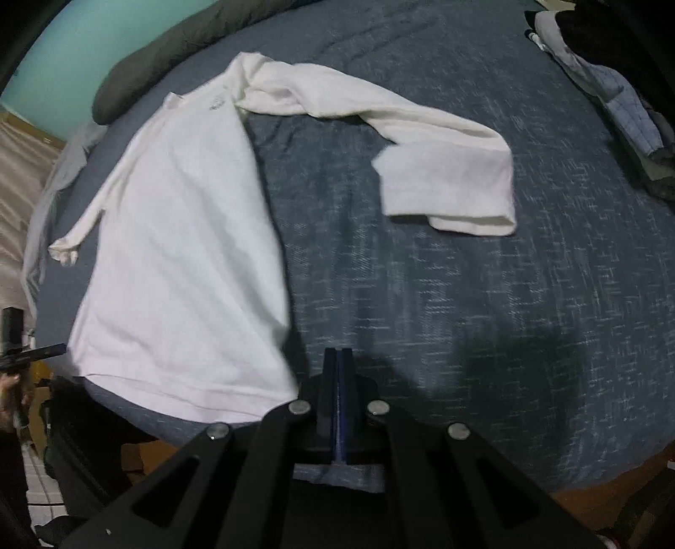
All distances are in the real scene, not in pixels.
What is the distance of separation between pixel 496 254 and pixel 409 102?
17.0cm

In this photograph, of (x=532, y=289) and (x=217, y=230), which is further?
(x=217, y=230)

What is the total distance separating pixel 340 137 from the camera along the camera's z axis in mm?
229

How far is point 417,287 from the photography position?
15.6cm

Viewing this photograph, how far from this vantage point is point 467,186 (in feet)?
0.480

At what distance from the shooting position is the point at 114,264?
0.269 meters

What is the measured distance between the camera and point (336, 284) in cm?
17.3

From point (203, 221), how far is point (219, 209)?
2.0 cm

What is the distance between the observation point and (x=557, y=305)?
11.9 centimetres

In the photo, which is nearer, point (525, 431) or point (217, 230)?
point (525, 431)

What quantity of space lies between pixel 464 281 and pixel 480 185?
68 mm

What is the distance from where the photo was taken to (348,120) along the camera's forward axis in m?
0.235

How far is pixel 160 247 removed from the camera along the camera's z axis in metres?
0.230

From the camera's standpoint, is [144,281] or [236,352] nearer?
[236,352]

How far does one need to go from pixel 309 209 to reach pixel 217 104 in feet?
0.930

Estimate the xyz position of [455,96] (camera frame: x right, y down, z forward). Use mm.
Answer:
(130, -210, 201)

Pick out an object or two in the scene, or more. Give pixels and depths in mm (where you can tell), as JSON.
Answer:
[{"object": "shirt", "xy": [177, 254], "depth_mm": 218}, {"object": "dark pillow", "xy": [169, 55]}]

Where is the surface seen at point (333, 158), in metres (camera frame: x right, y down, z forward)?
(-0.003, -0.123, 0.221)
